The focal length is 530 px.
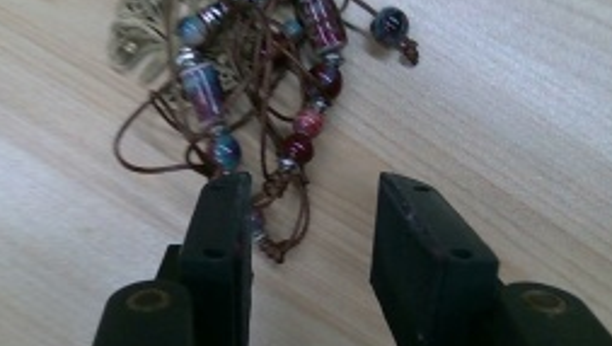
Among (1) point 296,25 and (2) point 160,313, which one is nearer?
(2) point 160,313

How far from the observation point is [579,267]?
0.146 metres

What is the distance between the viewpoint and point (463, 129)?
0.146 metres

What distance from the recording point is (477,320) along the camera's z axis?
2.99 inches

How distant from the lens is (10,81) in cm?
14.4

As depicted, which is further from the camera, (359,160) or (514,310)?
(359,160)

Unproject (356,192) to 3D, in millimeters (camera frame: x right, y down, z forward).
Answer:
(14, 5, 146)

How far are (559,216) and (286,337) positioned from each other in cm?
8.1

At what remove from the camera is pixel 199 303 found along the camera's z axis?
0.075m

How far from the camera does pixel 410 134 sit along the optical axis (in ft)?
0.479

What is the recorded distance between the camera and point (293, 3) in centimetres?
14.0

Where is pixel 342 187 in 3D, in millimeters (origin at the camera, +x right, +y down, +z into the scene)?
(10, 4, 146)

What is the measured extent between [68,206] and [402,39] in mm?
102

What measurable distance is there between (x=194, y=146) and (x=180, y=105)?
0.52 inches

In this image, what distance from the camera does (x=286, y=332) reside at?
14.5cm

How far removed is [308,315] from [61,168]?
0.081 meters

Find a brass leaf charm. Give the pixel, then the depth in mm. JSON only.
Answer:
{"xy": [143, 15], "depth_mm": 145}
